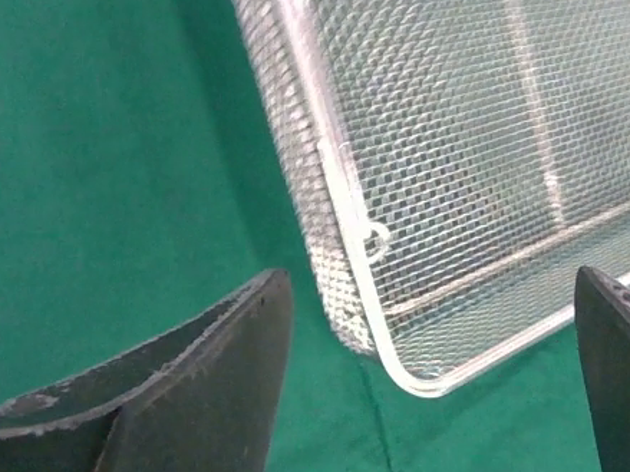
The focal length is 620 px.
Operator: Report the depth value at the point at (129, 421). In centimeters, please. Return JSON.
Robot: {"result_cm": 8}
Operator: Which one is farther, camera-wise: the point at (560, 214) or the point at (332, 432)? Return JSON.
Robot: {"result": "point at (560, 214)"}
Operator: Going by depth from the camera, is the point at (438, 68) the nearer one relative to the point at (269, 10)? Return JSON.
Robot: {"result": false}
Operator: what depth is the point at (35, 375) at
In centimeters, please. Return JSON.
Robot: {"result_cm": 27}
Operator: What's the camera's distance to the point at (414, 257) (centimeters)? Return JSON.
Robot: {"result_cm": 34}
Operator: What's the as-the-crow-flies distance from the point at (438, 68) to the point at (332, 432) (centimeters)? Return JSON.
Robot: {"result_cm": 21}
